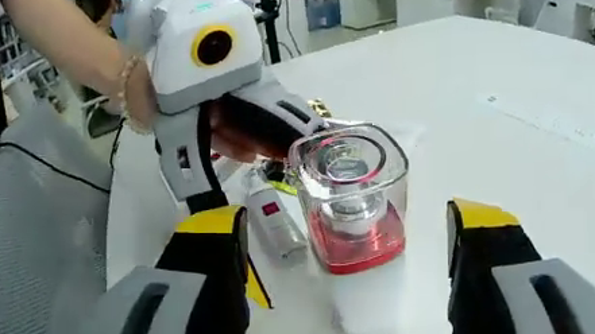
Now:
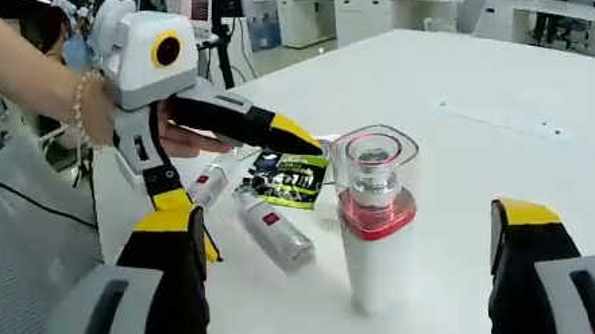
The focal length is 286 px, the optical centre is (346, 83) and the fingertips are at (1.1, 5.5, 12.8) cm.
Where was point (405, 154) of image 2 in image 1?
[390, 170]
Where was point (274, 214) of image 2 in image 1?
[276, 204]
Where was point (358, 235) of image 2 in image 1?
[325, 267]
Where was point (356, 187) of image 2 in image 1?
[325, 210]
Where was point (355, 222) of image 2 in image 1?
[322, 253]
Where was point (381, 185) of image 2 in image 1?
[358, 208]
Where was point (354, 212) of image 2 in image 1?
[321, 239]
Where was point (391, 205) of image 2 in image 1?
[373, 232]
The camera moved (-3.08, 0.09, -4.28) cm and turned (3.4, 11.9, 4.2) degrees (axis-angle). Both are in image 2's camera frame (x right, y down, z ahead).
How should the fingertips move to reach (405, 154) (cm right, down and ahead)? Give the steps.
Match in image 1: (390, 170)
Lens distortion: small
Corrected for the turn = (390, 170) rotated by (-3.4, -11.9, -4.2) degrees = (337, 186)
Parallax in x = 337 - 405 = -68 px
Pixels from centre = 337 - 346 = -9 px
Depth = (focal length * move right - pixels from centre * move ahead) / parallax = (286 * (-3.08) - (-9) * (-4.28)) / (-68) = (-880.88 - 38.52) / (-68) = -919.4 / (-68) = 13.5 cm
Right of the camera ≈ 2.9 cm
Down from the camera ≈ 3.5 cm
Offset = (right, down, depth) - fingertips = (2.9, 3.5, 13.5) - (1.1, 5.5, 12.8) = (1.8, -2.0, 0.7) cm
Between the fingers? no
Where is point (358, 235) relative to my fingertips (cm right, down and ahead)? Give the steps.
Match in image 1: (325, 267)
Lens distortion: large, but it mostly cancels out here
Corrected for the turn = (325, 267) rotated by (-3.4, -11.9, -4.2) degrees = (277, 302)
Parallax in x = 277 - 358 = -81 px
Pixels from centre = 277 - 346 = -69 px
Depth = (focal length * move right - pixels from centre * move ahead) / parallax = (286 * (-3.08) - (-69) * (-4.28)) / (-81) = (-880.88 - 295.32) / (-81) = -1176.2 / (-81) = 14.5 cm
Right of the camera ≈ 0.6 cm
Down from the camera ≈ 8.6 cm
Offset = (right, down, depth) - fingertips = (0.6, 8.6, 14.5) - (1.1, 5.5, 12.8) = (-0.5, 3.1, 1.7) cm
Between the fingers? no
